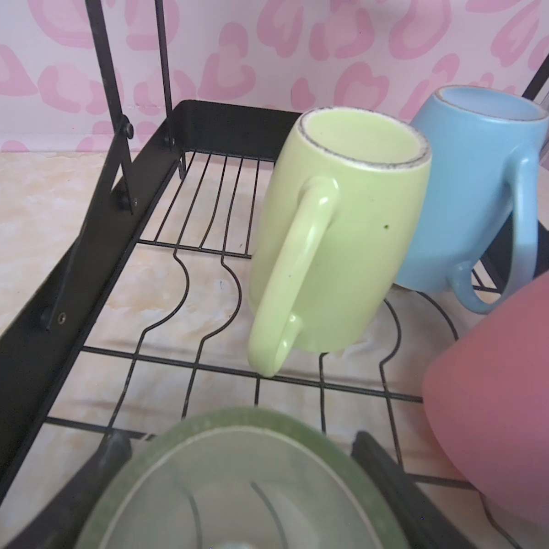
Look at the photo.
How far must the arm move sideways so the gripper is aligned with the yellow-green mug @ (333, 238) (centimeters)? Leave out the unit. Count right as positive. +3.9
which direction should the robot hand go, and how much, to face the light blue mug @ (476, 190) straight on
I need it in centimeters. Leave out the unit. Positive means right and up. [+12.9, +5.1]
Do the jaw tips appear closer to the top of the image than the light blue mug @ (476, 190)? no
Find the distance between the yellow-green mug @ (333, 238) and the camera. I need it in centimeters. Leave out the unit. 12.7
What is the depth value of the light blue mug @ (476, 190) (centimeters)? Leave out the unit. 16.7
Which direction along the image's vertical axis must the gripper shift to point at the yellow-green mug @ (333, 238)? up
